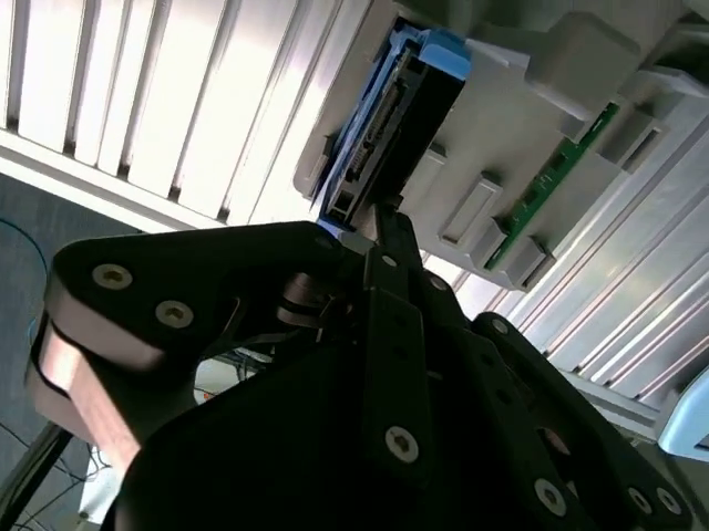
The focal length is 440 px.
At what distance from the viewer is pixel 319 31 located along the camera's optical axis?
0.907ft

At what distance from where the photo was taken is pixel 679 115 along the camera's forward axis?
0.30 meters

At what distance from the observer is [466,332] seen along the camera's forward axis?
101mm

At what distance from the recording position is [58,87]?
11.73 inches

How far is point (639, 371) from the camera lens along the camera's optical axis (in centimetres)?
41.6

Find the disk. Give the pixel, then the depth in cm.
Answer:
(390, 117), 15.4 cm

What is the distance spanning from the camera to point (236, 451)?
0.06 m

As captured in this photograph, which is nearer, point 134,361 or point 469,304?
point 134,361

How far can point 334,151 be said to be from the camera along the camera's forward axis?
0.903 ft

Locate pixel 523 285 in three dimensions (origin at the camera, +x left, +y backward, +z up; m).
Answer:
(-0.131, -0.337, -0.018)

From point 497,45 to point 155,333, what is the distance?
0.674 ft

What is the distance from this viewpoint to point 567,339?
398 millimetres

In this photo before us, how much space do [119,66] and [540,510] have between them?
33.7cm

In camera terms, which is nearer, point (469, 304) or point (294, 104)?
point (294, 104)

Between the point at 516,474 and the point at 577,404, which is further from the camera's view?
the point at 577,404

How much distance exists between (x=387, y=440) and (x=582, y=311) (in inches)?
14.66

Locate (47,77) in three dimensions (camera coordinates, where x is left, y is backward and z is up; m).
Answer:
(0.208, -0.295, 0.126)

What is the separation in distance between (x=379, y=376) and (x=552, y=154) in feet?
0.93
